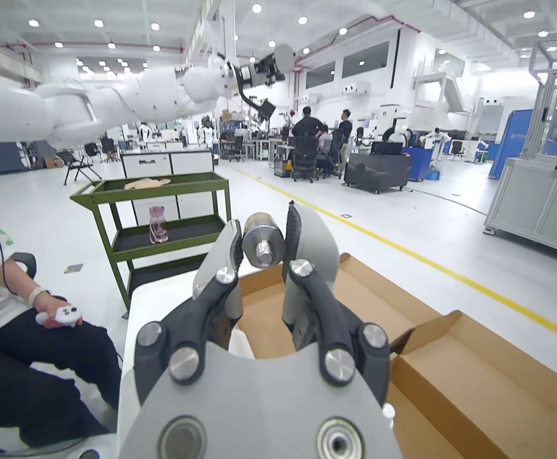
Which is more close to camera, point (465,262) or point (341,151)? Point (465,262)
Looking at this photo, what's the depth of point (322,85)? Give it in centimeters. 611 centimetres
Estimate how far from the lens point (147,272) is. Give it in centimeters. 131 centimetres
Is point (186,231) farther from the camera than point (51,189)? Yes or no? No
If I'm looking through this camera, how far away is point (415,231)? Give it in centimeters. 203 centimetres
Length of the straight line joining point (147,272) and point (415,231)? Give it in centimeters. 237 centimetres
